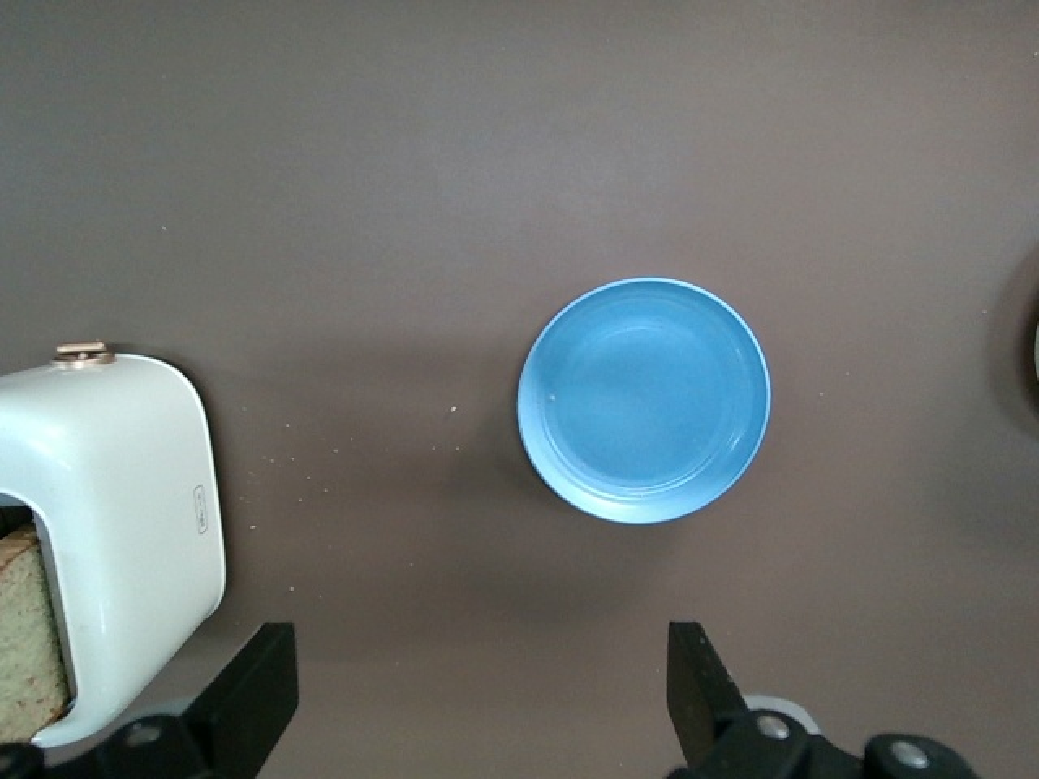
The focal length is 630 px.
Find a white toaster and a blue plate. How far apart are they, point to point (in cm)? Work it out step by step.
White toaster: pixel (106, 450), depth ≈ 37.6 cm
Blue plate: pixel (643, 382), depth ≈ 50.8 cm
Difference in the image plane ≈ 35.1 cm
Depth difference = 50.8 − 37.6 = 13.2 cm
Total distance = √(difference in the image plane² + depth difference²) = √(35.1² + 13.2²) = 37.5 cm
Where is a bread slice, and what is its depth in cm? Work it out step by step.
Pixel: (34, 688)
Opposite edges: (34, 529), (34, 734)
Span in pixels = 734 − 529 = 205 px
Real span ≈ 12.1 cm
Distance = focal length × real span / span in pixels = 630 × 12.1 / 205 = 37.2 cm
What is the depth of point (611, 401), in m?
0.51
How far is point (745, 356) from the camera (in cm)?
49.1
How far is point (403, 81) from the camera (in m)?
0.46
